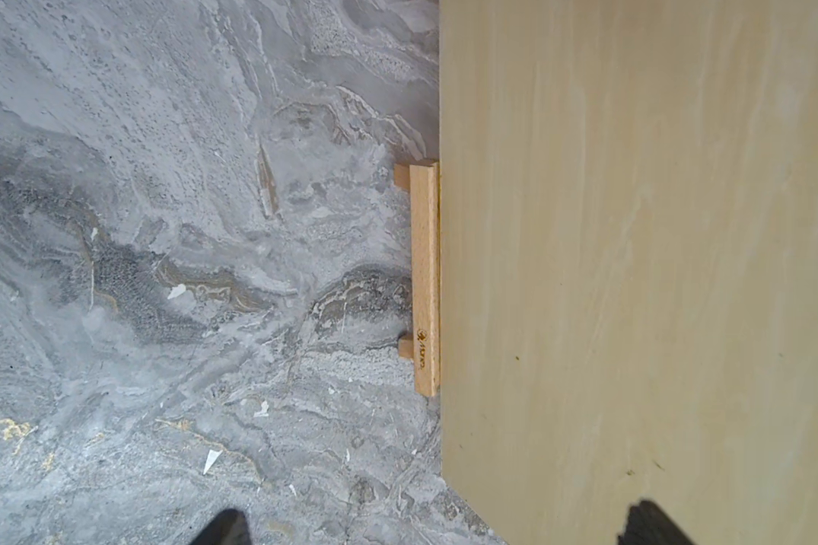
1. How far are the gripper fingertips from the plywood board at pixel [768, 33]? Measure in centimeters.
20.3 cm away.
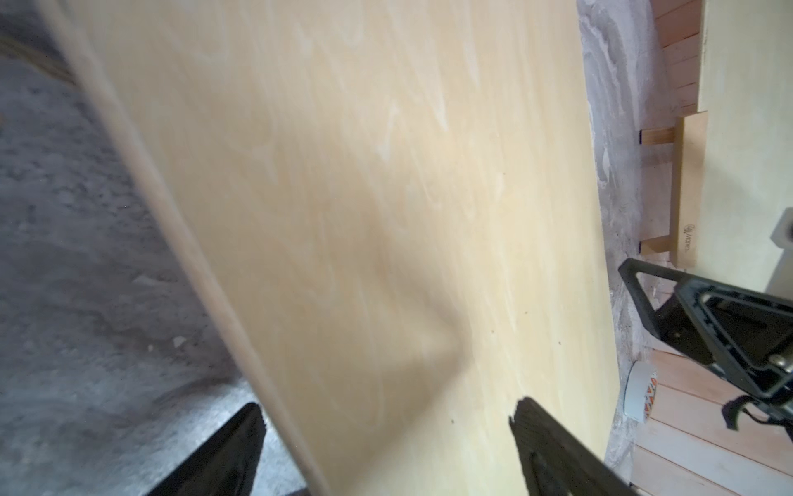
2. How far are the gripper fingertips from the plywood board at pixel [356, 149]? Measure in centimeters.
8.1 cm away.
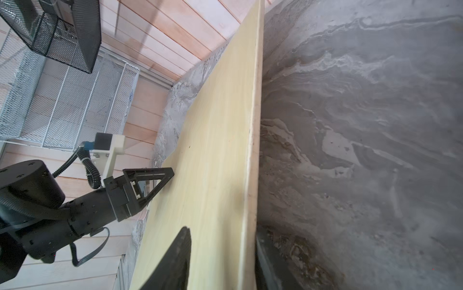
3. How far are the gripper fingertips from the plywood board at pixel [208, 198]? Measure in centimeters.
4.6 cm away.
